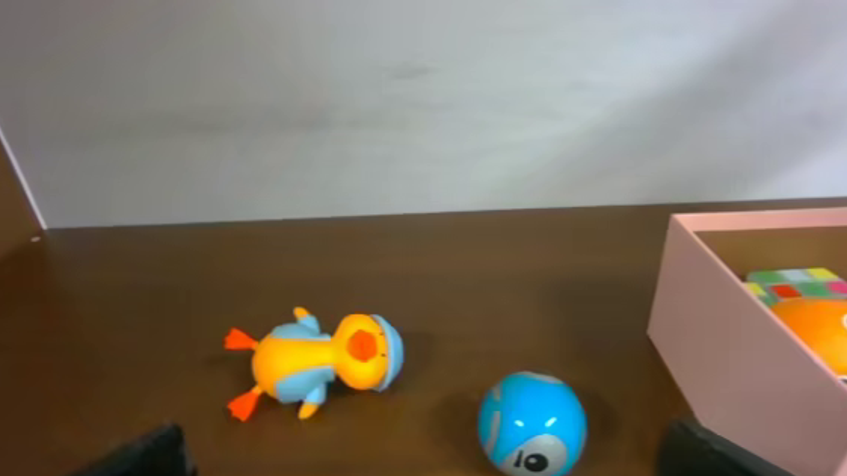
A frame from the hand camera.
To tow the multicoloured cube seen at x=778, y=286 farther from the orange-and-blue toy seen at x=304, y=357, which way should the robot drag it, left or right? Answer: right
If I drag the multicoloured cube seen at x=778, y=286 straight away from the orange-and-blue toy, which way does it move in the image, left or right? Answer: right
